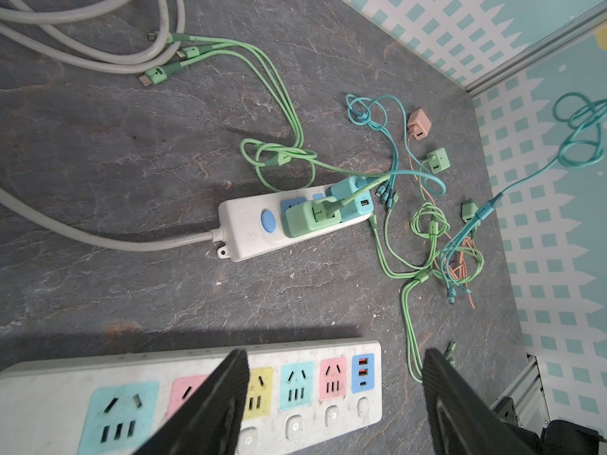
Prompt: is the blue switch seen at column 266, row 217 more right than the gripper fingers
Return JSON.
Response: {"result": false}

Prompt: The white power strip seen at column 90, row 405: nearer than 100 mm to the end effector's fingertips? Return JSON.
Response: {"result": false}

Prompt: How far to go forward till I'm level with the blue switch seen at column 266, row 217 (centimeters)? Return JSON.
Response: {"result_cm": 15.7}

